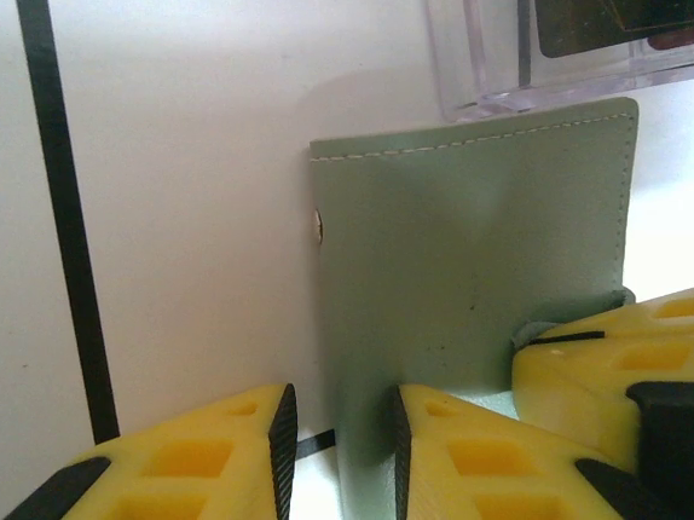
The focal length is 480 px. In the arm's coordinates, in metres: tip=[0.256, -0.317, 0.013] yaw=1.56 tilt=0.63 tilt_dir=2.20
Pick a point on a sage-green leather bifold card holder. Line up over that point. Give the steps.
Sage-green leather bifold card holder: at (467, 232)
Going straight down, the gripper lands at: (342, 406)
Gap right in the picture: about 0.021 m
Gap up in the picture: about 0.034 m
Picture right, in the arm's axes = (cos(yaw), sin(yaw)) = (cos(1.56), sin(1.56)) = (0.011, 1.000)
Picture up, in the arm's axes = (-sin(yaw), cos(yaw)) = (-1.000, 0.011)
Move = gap right * picture right + gap up * picture up = 0.021 * (0.011, 1.000) + 0.034 * (-1.000, 0.011) = (-0.034, 0.021) m
Target = tip + move = (0.256, -0.317) + (-0.034, 0.021) = (0.222, -0.296) m
Distance to move = sqrt((-0.034)^2 + 0.021^2) = 0.040 m
Already lined up (within 0.02 m)? 0.040 >= 0.02, so no
